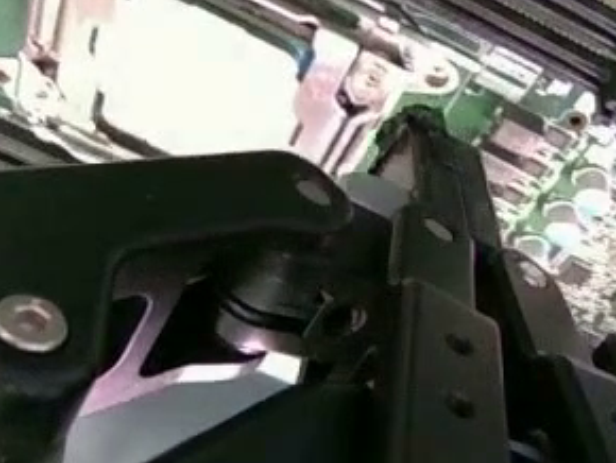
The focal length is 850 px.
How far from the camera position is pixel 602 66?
0.552 ft

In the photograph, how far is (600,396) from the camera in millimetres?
96

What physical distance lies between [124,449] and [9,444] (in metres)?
0.174

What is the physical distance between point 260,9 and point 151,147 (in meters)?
0.051

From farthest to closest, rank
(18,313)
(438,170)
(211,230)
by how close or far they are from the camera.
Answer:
(438,170)
(211,230)
(18,313)

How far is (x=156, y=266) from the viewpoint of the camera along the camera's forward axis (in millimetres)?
95

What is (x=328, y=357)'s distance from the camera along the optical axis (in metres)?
0.109

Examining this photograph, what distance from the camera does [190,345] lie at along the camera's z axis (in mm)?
112

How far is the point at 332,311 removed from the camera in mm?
113

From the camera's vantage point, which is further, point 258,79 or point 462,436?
point 258,79

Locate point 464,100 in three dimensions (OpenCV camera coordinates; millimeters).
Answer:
(35, -29, 188)

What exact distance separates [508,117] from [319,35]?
45mm

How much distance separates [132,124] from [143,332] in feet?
0.380

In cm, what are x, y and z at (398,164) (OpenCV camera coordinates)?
(1.7, -1.2, 15.4)

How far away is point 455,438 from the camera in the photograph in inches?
3.10

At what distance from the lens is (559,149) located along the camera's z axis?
0.190m

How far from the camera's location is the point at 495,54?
0.584 feet

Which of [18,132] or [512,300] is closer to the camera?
[512,300]

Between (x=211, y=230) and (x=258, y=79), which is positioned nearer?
(x=211, y=230)

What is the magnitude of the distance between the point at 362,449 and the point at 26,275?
0.119ft

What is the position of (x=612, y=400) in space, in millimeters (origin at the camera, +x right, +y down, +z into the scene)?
(35, 20, 96)

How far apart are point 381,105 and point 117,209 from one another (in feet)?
0.346

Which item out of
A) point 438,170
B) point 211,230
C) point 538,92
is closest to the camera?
point 211,230
